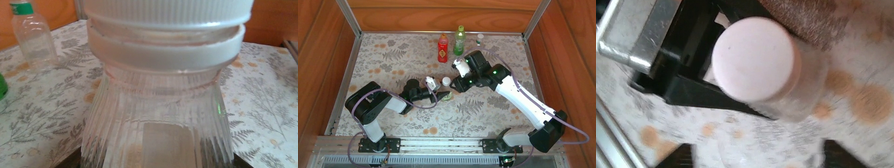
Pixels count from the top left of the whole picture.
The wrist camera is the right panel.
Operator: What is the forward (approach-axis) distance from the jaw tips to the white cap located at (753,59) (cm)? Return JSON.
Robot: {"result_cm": 3.1}
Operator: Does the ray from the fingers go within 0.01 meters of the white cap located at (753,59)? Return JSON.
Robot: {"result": false}
